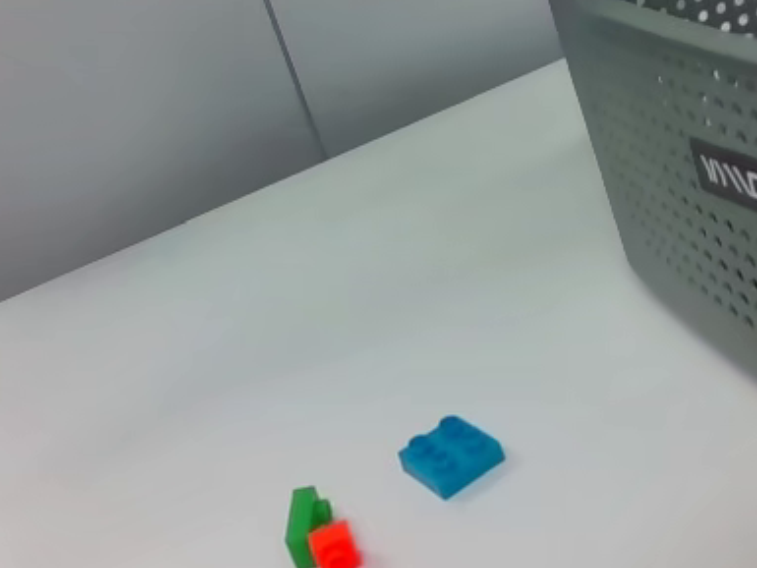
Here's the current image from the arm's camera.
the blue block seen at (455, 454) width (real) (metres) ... 0.034
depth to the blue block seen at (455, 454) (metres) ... 0.495
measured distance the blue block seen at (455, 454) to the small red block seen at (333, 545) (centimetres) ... 6.6
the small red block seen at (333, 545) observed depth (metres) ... 0.461
